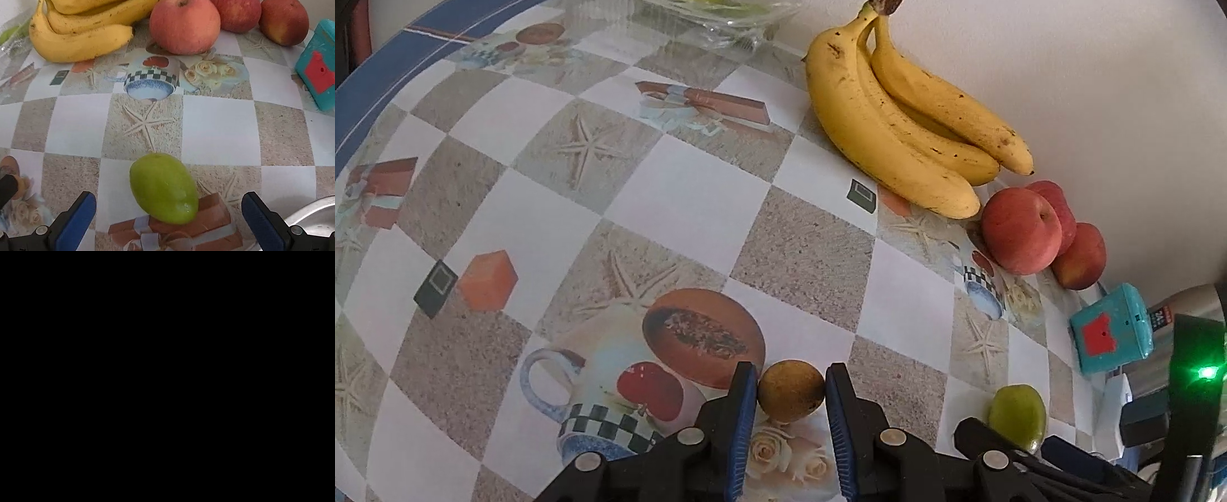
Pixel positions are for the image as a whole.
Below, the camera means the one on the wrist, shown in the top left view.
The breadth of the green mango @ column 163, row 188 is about 3.8 cm.
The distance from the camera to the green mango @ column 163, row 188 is 9.9 cm.
